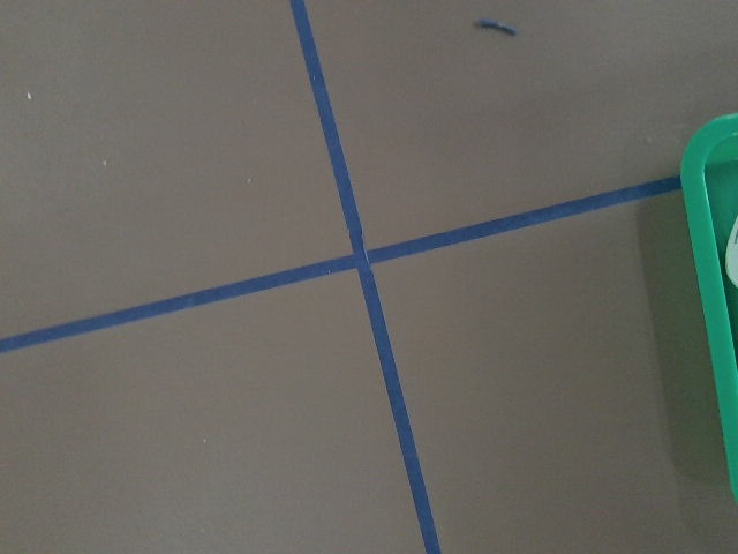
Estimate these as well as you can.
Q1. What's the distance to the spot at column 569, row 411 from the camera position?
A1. Roughly 37.7 centimeters.

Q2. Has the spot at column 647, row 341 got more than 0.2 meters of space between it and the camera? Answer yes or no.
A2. Yes.

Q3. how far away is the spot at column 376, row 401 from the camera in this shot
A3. Roughly 38.7 centimeters.

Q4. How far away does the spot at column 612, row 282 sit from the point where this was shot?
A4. Roughly 37.2 centimeters.

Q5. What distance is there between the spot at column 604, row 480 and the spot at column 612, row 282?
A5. Roughly 14.0 centimeters.

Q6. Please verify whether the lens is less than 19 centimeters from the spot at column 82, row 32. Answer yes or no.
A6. No.

